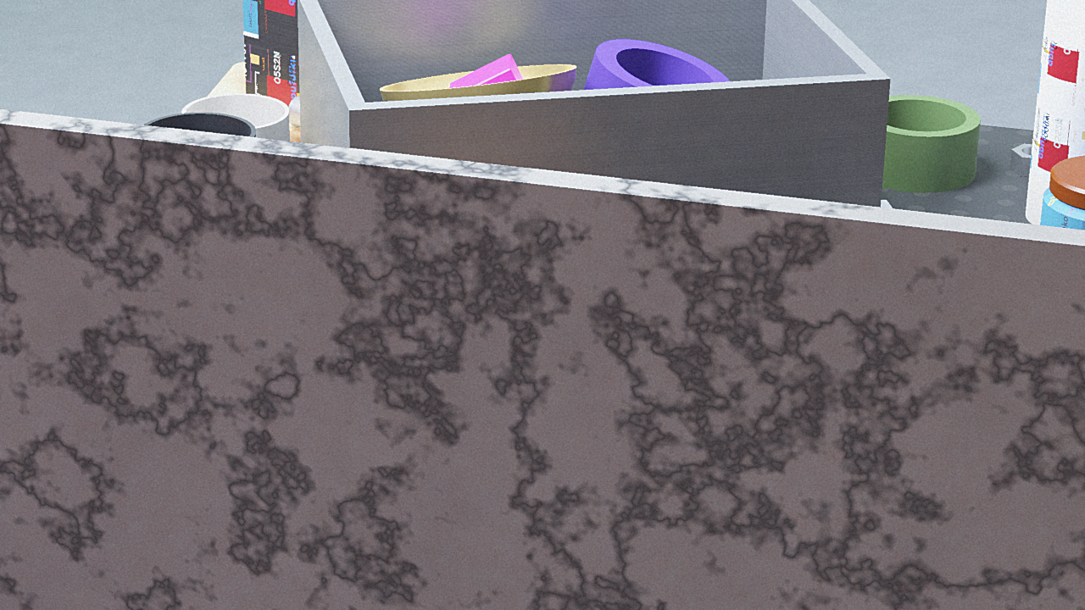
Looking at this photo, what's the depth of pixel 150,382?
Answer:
Around 139 centimeters.
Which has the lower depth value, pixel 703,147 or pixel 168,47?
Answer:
Pixel 703,147.
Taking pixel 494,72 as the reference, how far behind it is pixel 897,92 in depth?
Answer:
Around 251 centimeters.
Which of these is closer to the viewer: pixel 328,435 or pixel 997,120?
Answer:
Pixel 328,435.
